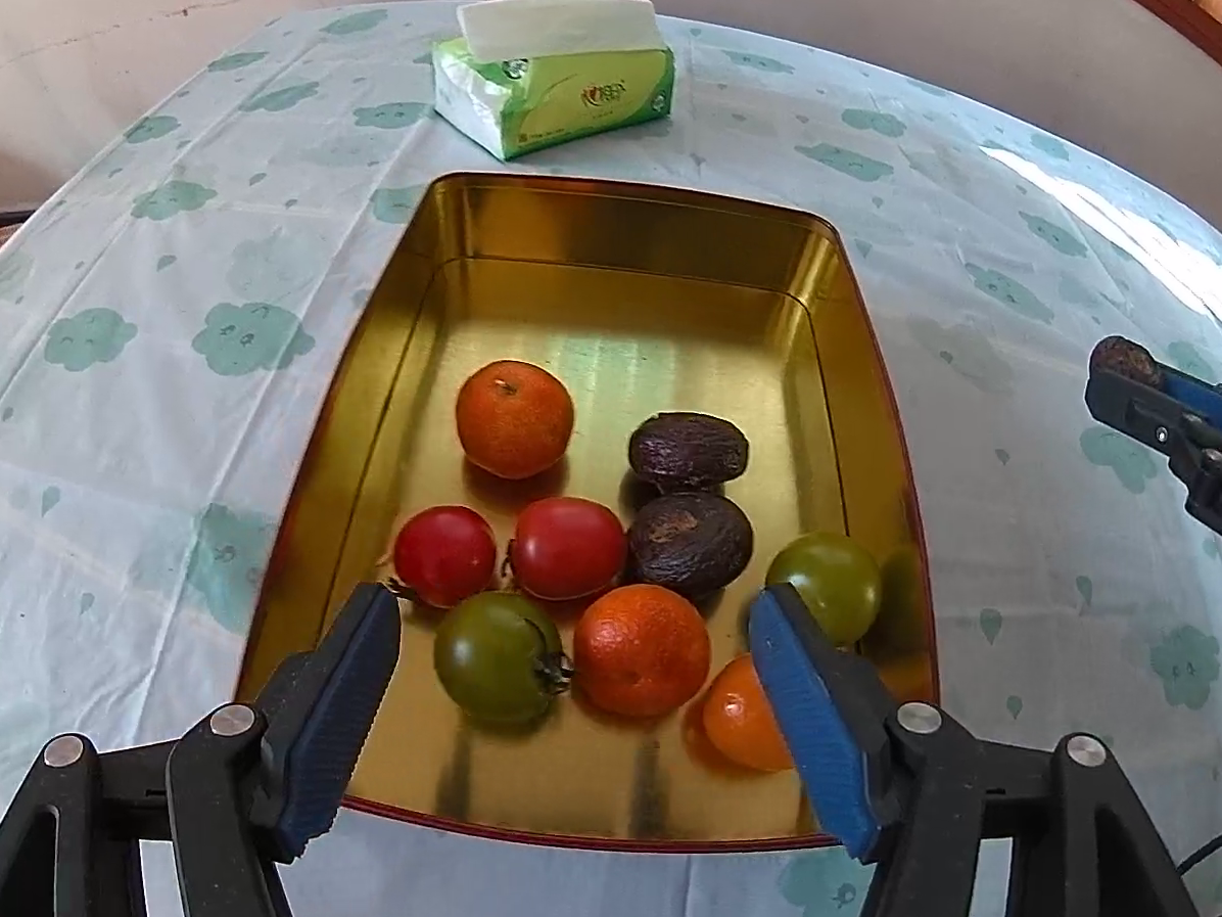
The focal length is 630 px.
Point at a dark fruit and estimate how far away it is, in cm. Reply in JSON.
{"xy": [689, 539], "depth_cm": 17.9}
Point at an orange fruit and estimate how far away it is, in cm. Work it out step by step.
Pixel: (513, 410)
Opposite edges: (514, 360), (514, 478)
Apparent size = 478 - 360 = 118 px
Physical size ~ 3.9 cm
Distance = focal length * physical size / apparent size = 630 * 3.9 / 118 = 20.8 cm
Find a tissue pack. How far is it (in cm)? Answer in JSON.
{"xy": [547, 69], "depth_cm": 31.9}
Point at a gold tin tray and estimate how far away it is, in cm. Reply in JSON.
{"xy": [660, 299], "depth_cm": 27.9}
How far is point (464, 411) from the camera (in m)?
0.204
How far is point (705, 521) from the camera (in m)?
0.182
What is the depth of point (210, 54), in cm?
82.9
